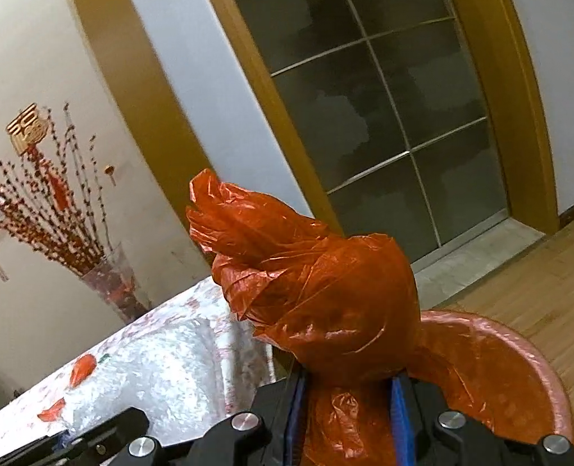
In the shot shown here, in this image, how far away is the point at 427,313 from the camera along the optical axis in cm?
31.9

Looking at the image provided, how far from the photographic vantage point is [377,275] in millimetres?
96

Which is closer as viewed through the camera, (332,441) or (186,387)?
(332,441)

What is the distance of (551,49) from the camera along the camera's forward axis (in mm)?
1002

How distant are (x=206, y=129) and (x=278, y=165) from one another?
0.241 meters

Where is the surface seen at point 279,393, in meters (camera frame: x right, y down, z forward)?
(-0.003, 0.046, 0.092)

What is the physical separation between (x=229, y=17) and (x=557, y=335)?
144.5cm

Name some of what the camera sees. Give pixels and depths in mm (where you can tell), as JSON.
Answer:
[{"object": "knotted orange bag", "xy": [329, 304], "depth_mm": 97}, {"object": "glass door", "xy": [379, 90]}, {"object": "open basket", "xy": [554, 393], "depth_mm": 177}]

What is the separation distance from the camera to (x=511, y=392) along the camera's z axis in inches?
9.98

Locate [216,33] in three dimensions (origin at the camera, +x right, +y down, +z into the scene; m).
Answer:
(-0.224, -0.570, 0.868)

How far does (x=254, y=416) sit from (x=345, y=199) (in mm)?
1358

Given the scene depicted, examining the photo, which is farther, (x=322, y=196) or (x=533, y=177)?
(x=533, y=177)

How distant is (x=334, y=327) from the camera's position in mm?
97

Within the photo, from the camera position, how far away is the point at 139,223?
3.278 ft

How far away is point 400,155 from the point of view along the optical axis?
54.23 inches

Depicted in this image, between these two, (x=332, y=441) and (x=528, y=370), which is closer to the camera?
(x=332, y=441)

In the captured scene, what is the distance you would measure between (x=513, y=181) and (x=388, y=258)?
1.695 metres

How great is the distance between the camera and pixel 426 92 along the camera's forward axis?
1.302 metres
